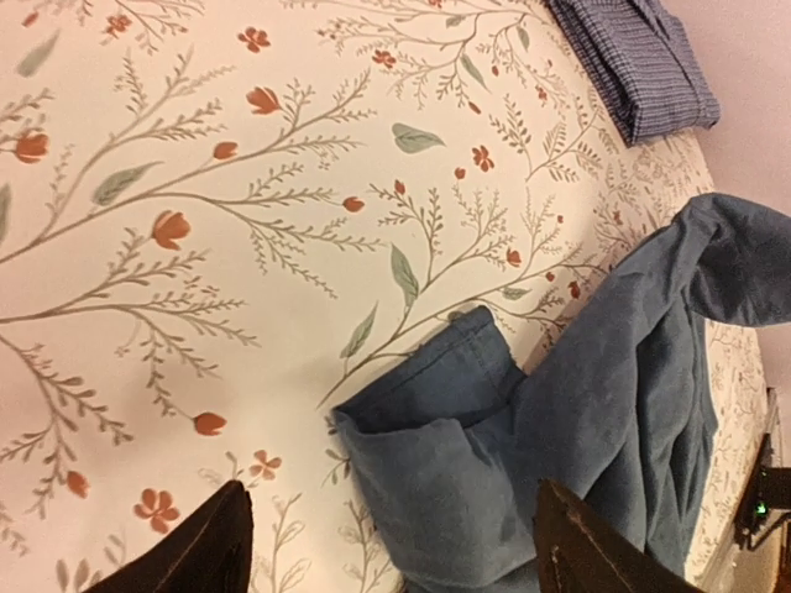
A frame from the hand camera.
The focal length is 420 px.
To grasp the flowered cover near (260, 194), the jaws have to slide left.
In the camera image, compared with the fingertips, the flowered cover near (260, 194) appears higher.
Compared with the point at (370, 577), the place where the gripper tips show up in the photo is higher.
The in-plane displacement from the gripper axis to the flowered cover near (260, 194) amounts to 5.5 cm to the left and 5.2 cm up.
